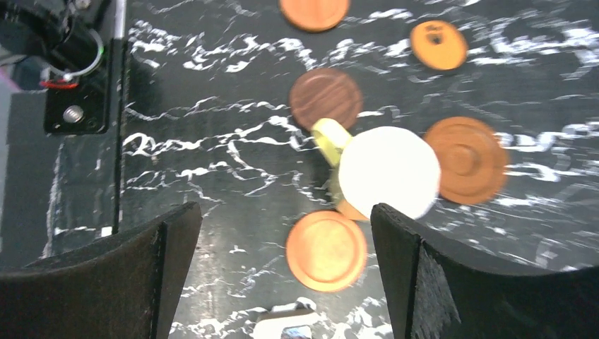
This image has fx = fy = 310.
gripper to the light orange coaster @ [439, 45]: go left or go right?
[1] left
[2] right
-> [2]
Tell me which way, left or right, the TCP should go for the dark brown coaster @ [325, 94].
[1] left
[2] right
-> [2]
